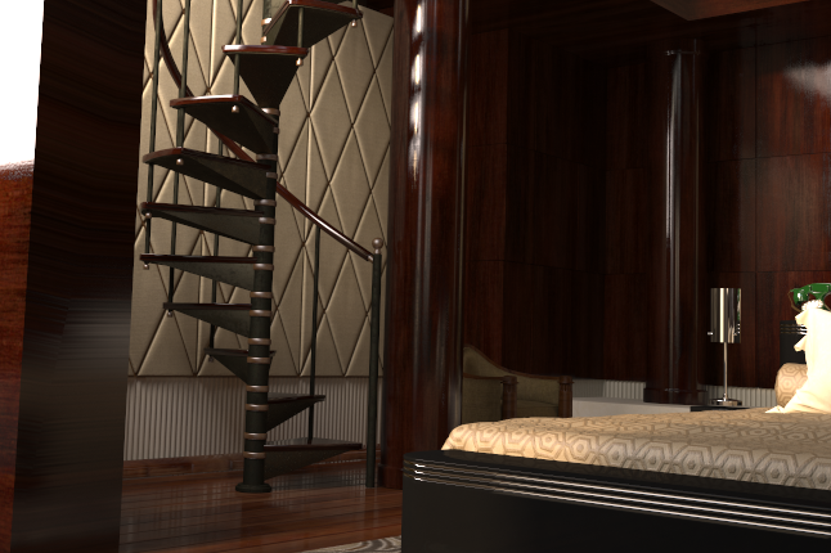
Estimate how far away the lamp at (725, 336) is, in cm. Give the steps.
Edge pixels: (726, 287), (724, 407)
Actual size ~ 39.7 cm
Size in pixels = sqrt((726 - 724)**2 + (407 - 287)**2) = 120 px
Focal length ~ 1140 px
Distance = focal length * actual size / size in pixels = 1140 * 39.7 / 120 = 377.1 cm
